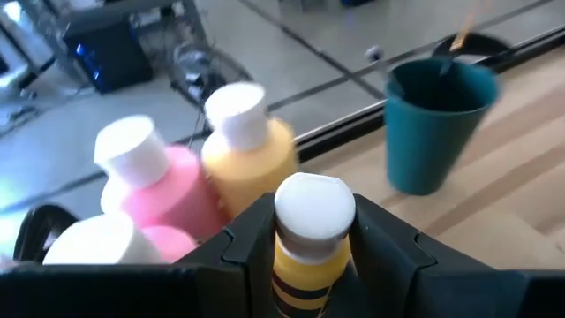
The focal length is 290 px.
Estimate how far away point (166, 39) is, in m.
2.733
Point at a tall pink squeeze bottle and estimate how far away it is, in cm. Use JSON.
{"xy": [157, 190], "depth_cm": 12.8}
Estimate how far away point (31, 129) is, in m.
2.101
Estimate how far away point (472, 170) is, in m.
0.290
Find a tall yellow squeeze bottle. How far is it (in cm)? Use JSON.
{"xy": [250, 162], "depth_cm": 13.6}
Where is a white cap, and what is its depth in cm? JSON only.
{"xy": [130, 155], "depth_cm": 11.7}
